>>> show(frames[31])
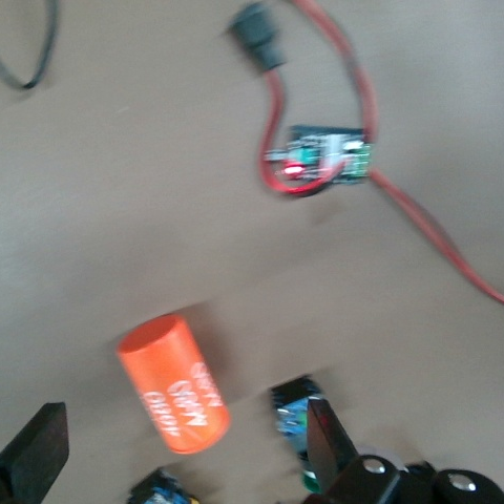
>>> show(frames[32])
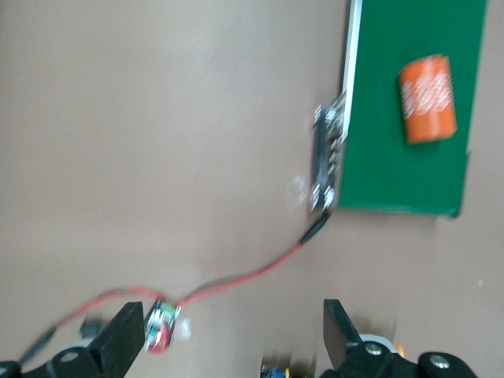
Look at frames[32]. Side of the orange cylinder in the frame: right.
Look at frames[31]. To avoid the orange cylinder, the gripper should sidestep right.
